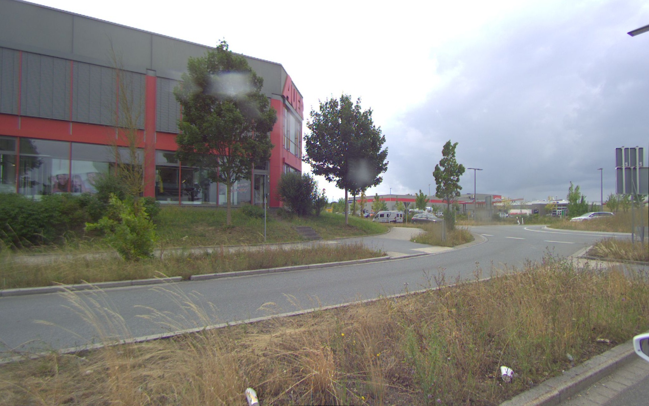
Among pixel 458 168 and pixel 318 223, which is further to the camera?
pixel 458 168

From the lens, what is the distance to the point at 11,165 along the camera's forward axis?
2219 centimetres

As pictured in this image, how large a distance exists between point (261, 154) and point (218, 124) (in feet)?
10.7

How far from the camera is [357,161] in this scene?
20423mm

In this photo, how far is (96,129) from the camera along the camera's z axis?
64.8 ft

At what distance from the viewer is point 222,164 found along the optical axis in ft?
53.1

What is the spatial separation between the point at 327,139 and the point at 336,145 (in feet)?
6.47

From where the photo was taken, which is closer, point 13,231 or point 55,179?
point 13,231

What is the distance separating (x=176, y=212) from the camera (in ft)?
59.8

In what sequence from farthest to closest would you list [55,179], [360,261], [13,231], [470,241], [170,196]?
[170,196] > [55,179] > [470,241] > [13,231] > [360,261]

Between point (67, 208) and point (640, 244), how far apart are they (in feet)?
65.0

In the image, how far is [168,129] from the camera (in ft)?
70.7

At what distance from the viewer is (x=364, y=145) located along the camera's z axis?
1995 centimetres

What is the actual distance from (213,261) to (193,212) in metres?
11.2

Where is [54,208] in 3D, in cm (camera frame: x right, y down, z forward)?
(-1006, 11, 1227)

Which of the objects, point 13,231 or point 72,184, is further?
point 72,184

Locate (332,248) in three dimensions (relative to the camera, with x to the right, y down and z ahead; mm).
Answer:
(193, 1562, 12479)

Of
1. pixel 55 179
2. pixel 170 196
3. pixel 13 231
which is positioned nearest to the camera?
pixel 13 231

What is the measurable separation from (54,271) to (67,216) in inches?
274

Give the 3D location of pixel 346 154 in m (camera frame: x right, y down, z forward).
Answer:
(1.14, -2.89, 19.72)

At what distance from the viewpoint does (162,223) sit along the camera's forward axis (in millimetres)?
15974

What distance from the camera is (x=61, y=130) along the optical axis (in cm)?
1886

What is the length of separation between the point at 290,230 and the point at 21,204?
1063 cm
